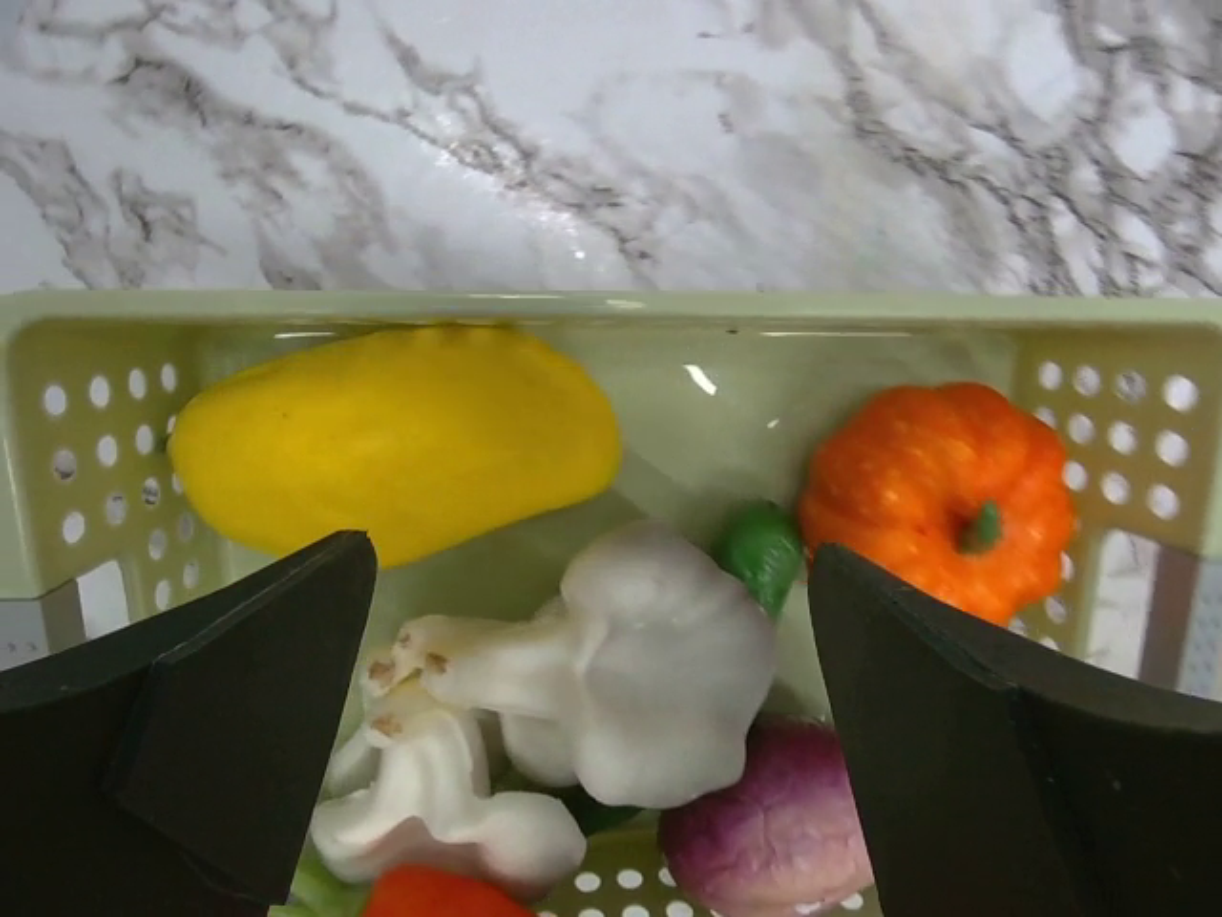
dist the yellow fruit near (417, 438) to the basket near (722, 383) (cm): 10.5
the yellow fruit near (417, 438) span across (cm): 6.0
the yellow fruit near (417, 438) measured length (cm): 10.9
